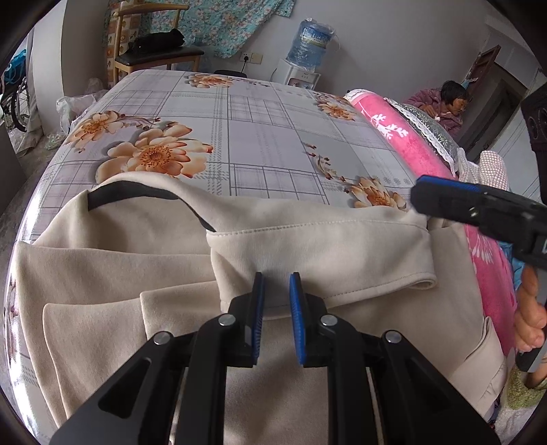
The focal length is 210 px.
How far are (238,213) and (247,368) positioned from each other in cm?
9.2

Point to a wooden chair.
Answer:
(157, 51)

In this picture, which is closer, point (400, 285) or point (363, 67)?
point (400, 285)

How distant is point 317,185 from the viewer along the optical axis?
22.7 centimetres

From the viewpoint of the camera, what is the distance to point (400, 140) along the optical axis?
411mm

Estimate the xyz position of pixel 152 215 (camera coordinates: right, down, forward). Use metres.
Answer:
(-0.091, -0.011, 0.139)

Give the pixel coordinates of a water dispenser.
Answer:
(304, 65)

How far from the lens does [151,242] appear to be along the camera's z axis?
0.13 metres

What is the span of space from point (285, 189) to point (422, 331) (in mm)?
196

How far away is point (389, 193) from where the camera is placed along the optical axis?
0.893 feet

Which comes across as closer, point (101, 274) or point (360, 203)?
point (101, 274)

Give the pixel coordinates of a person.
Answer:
[448, 102]

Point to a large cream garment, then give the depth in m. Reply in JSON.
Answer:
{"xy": [307, 246], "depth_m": 0.134}

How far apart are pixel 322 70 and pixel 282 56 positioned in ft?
1.17

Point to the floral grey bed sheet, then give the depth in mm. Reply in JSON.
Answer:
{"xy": [256, 136], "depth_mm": 248}

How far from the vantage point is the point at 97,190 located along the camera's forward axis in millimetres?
114

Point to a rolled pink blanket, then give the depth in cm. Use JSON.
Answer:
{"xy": [392, 136], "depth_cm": 42.6}

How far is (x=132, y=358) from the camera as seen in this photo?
53 millimetres

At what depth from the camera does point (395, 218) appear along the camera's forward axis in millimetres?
165

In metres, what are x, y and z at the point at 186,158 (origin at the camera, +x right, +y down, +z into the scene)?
(-0.088, -0.072, 0.191)

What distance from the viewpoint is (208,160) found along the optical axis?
0.650 ft

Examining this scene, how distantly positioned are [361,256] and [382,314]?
57 mm

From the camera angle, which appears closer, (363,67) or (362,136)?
(362,136)
